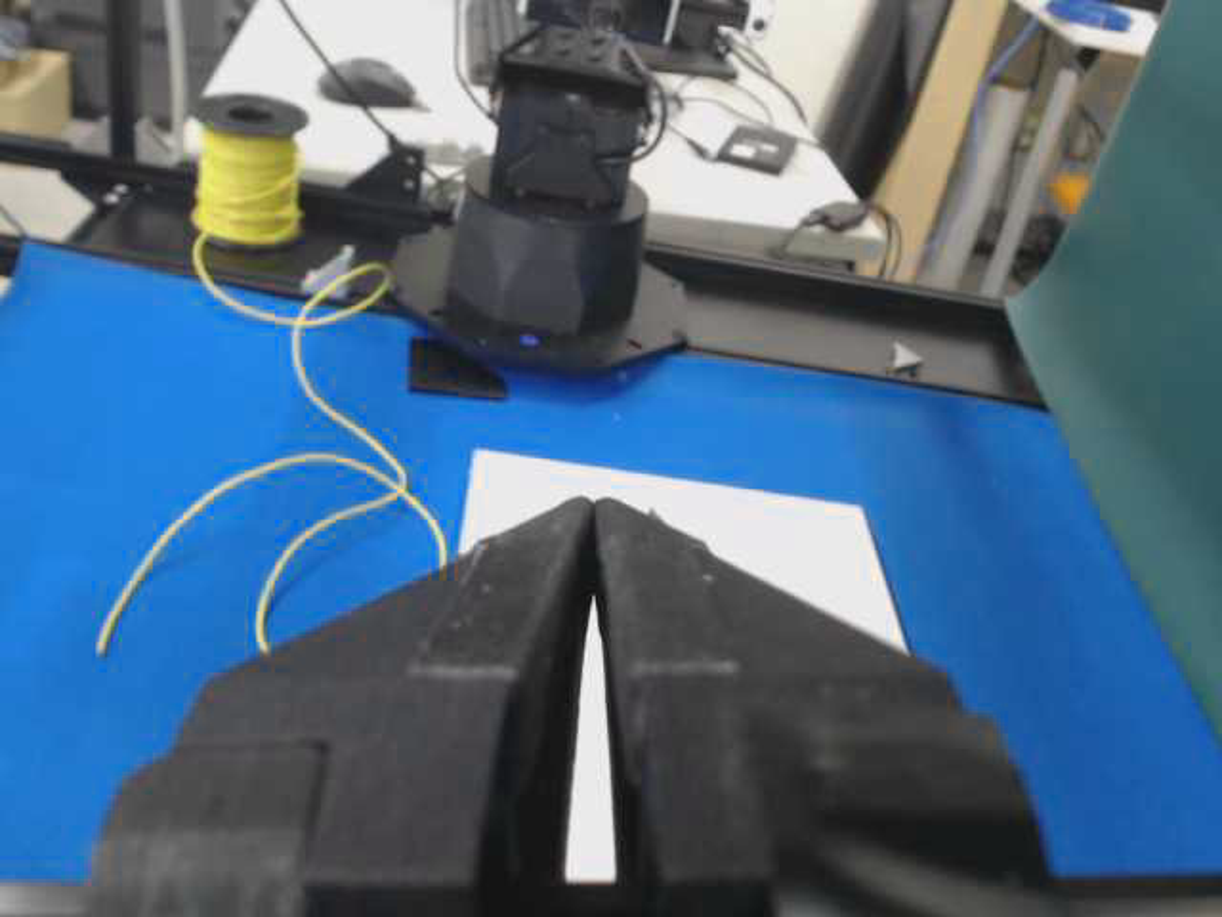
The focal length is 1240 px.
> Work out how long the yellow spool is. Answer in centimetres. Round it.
11cm
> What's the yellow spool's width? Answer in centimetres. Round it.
7cm
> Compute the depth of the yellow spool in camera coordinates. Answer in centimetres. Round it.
85cm
